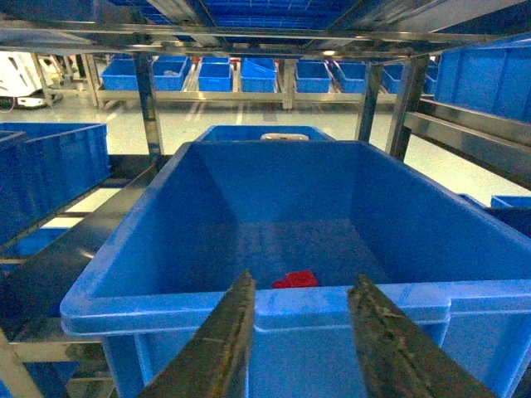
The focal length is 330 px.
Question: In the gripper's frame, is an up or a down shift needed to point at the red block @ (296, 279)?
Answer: down

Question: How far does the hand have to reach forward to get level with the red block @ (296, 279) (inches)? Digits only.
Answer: 10.3

